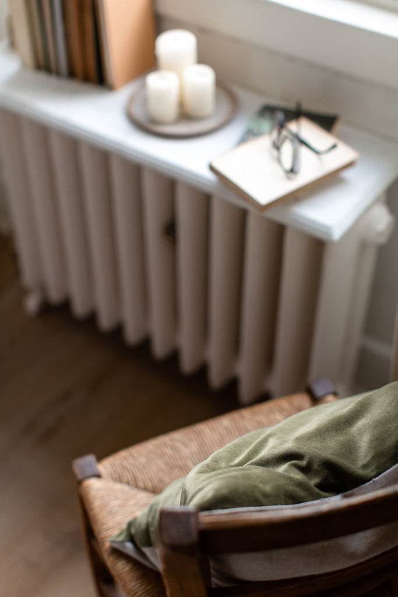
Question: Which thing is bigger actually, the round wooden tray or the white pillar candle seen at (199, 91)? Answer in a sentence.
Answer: Of the round wooden tray and the white pillar candle seen at (199, 91), the one you would call bigger is the round wooden tray.

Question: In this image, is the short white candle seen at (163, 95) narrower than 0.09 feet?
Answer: No.

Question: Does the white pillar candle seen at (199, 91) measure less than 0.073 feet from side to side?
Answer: No.

